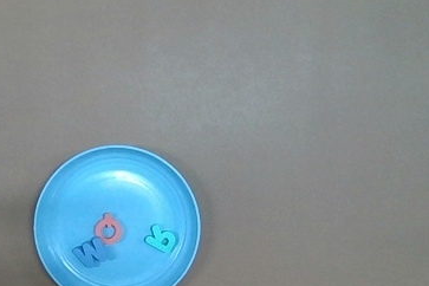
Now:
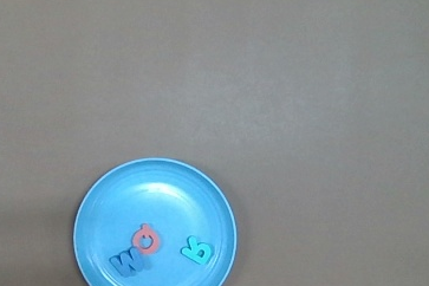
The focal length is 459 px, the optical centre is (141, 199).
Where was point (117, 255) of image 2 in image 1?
[80, 246]
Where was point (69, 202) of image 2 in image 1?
[28, 193]
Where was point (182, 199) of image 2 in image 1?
[144, 186]
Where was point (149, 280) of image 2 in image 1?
[113, 270]
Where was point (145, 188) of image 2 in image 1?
[107, 176]
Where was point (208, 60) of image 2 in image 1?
[168, 44]
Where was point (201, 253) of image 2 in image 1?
[165, 241]
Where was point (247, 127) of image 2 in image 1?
[209, 112]
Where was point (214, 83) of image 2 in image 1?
[174, 67]
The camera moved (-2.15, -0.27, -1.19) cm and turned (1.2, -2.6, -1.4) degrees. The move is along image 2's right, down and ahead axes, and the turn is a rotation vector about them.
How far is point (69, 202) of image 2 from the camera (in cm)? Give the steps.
In image 1: (28, 193)
Lens distortion: small
With the camera's turn undone = (28, 193) rotated by (-1.2, 2.6, 1.4) degrees = (50, 200)
Shift in x = 50 - 69 = -19 px
Pixels from centre = 50 - 141 = -91 px
Depth = (focal length * move right - pixels from centre * move ahead) / shift = (459 * (-2.15) - (-91) * (-1.19)) / (-19) = (-986.85 - 108.29) / (-19) = -1095.14 / (-19) = 57.6 cm
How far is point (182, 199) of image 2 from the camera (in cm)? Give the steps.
In image 1: (144, 186)
Lens distortion: small
With the camera's turn undone = (144, 186) rotated by (-1.2, 2.6, 1.4) degrees = (165, 196)
Shift in x = 165 - 182 = -17 px
Pixels from centre = 165 - 141 = 24 px
Depth = (focal length * move right - pixels from centre * move ahead) / shift = (459 * (-2.15) - 24 * (-1.19)) / (-17) = (-986.85 - (-28.56)) / (-17) = -958.29 / (-17) = 56.4 cm
